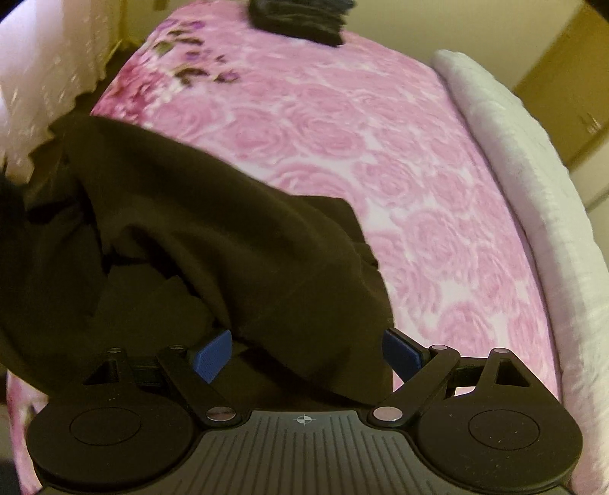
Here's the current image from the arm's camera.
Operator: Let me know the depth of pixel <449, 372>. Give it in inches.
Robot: 2.9
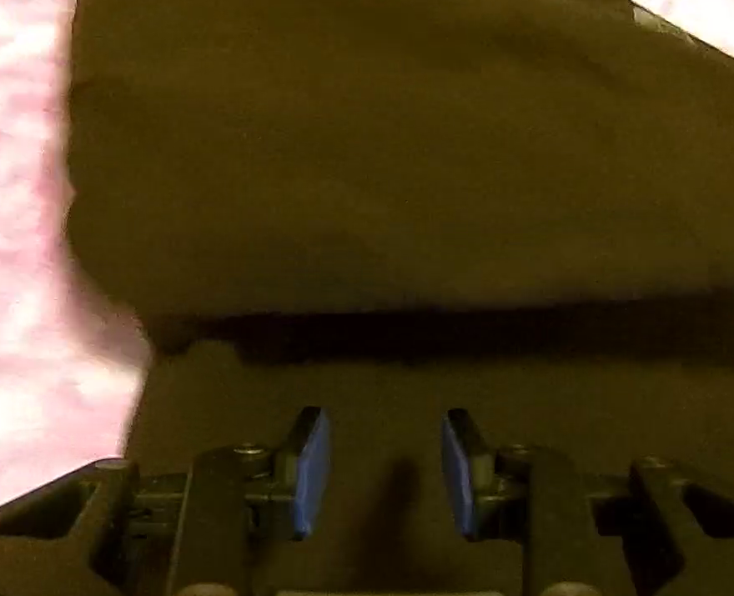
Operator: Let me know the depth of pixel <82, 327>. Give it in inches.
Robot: 7.5
